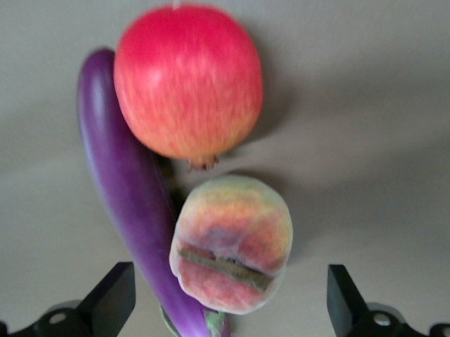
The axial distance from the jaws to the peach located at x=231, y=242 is 8 mm.
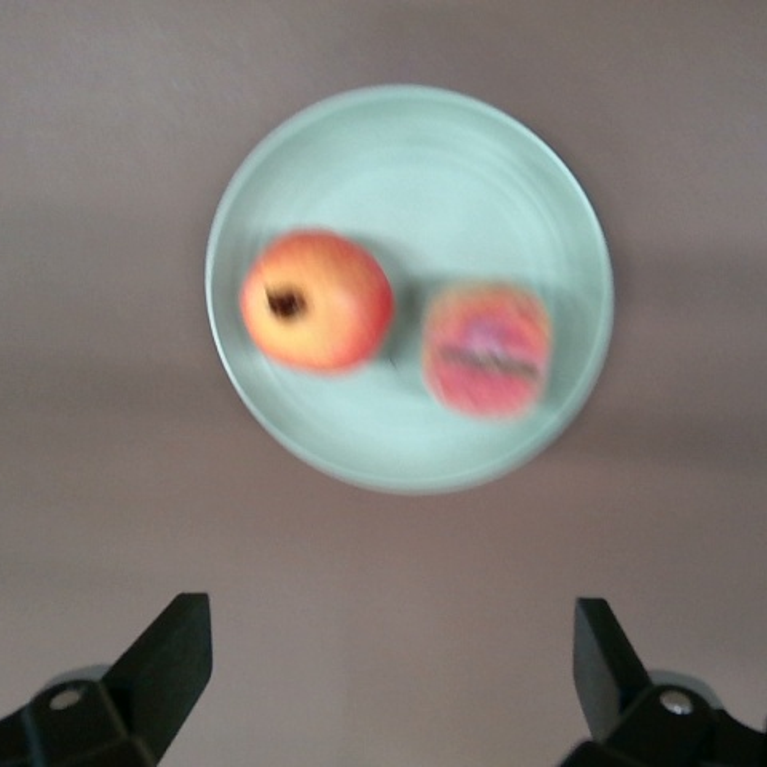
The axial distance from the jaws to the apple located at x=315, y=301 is 143 mm.
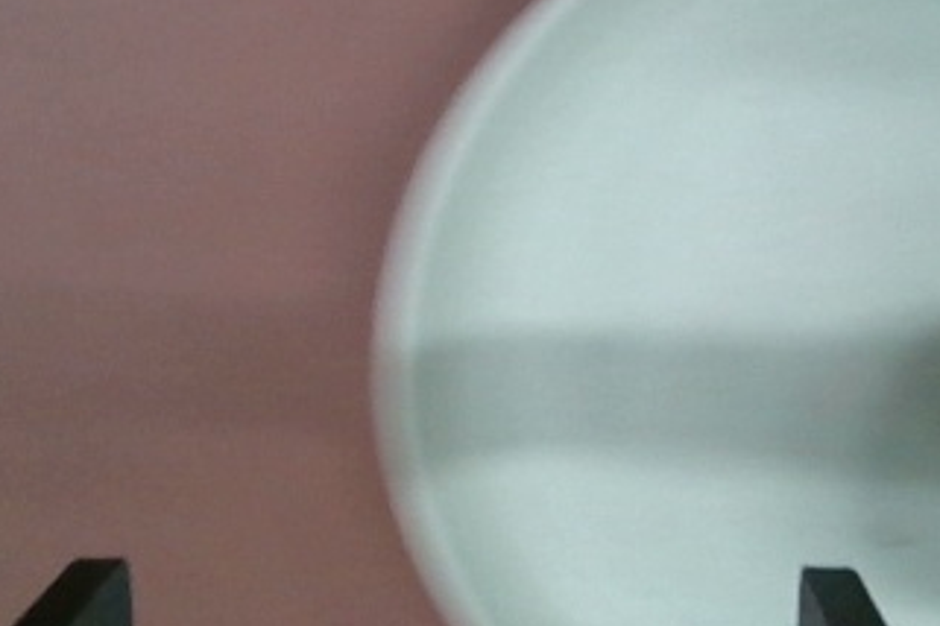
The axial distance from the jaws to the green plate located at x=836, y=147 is 68 mm.
